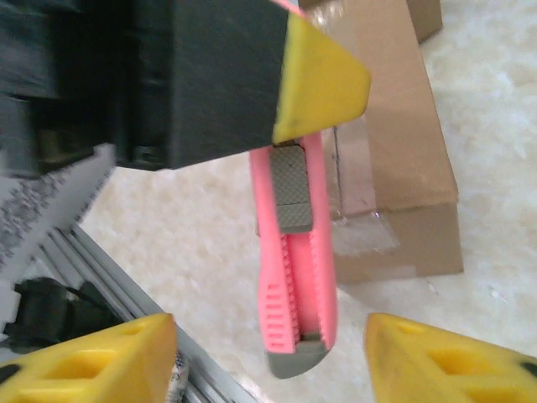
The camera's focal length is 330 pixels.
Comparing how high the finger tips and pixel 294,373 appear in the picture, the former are higher.
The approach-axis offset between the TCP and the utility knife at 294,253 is 46 millimeters.
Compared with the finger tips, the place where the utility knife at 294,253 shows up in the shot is higher.
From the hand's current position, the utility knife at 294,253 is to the right.
